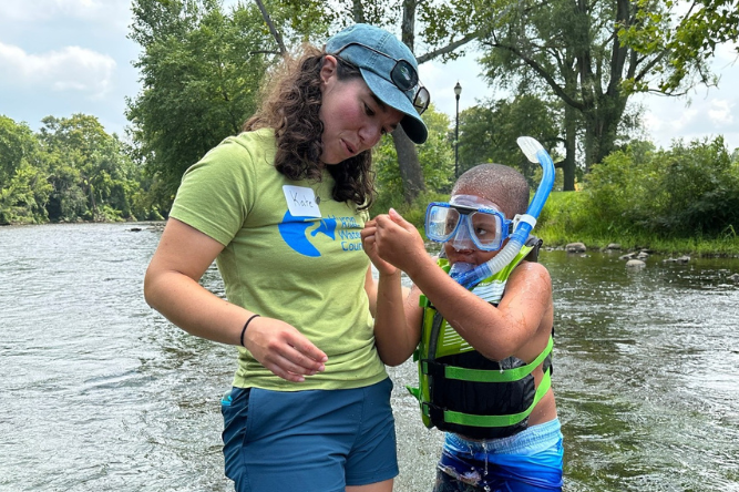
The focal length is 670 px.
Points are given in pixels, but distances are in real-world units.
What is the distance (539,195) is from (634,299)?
7.50m

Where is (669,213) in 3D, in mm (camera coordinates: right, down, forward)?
(6594, -717, 14551)

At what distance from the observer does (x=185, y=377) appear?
5761 mm

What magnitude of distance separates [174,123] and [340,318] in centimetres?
3688

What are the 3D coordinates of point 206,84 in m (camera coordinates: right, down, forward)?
(-8.54, -8.46, 35.20)

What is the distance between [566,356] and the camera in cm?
610

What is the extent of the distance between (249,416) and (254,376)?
0.11 metres

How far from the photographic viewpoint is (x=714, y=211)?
13768 millimetres

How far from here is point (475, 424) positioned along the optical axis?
2.01m

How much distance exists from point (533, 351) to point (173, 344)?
580 cm

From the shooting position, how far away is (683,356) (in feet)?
19.8

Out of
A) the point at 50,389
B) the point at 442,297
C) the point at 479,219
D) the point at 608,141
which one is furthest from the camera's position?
the point at 608,141

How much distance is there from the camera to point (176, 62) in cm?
3636

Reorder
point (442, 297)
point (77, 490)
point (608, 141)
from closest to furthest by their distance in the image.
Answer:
point (442, 297)
point (77, 490)
point (608, 141)

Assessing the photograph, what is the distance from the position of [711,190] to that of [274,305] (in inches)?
556

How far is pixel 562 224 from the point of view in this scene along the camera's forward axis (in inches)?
684

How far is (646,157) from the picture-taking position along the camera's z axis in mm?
17310

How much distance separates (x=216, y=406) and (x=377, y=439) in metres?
3.13

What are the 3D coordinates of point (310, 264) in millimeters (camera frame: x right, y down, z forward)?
(-165, 51, 1874)

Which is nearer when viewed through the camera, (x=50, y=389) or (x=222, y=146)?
(x=222, y=146)

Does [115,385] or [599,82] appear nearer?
[115,385]

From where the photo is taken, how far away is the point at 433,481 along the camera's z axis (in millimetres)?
3559
